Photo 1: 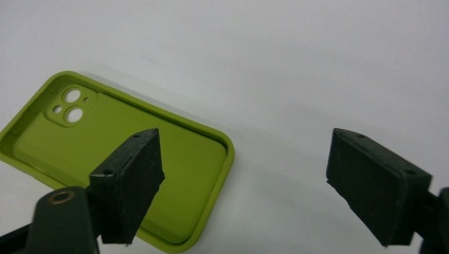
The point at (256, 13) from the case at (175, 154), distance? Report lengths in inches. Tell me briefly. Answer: Straight line: 5.7 inches.
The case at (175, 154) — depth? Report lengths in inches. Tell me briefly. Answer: Somewhere near 6.2 inches.
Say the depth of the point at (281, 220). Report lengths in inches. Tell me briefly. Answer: About 5.5 inches.
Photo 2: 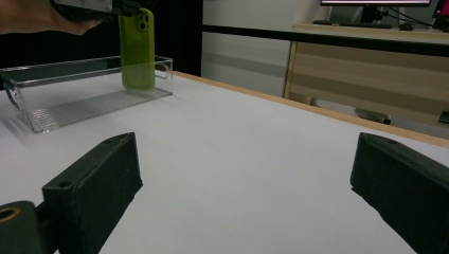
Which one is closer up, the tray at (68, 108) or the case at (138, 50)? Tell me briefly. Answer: Going with the tray.
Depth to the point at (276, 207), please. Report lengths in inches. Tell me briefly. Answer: About 8.5 inches.
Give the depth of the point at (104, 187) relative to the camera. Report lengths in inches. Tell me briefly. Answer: About 2.8 inches from the camera.
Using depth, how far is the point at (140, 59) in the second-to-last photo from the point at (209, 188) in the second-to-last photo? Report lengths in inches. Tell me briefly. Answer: 4.8 inches or so.
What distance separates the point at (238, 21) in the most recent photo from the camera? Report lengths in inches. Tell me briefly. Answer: Looks like 61.8 inches.
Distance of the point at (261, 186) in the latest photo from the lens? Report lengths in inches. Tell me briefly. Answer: 9.5 inches.
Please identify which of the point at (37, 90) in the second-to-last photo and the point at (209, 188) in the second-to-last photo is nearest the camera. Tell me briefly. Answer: That would be the point at (209, 188) in the second-to-last photo.
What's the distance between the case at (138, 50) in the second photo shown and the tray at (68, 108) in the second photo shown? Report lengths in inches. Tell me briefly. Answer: About 7.1 inches apart.
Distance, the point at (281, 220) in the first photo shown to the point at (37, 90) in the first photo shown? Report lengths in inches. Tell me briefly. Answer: About 8.3 inches, straight-line.
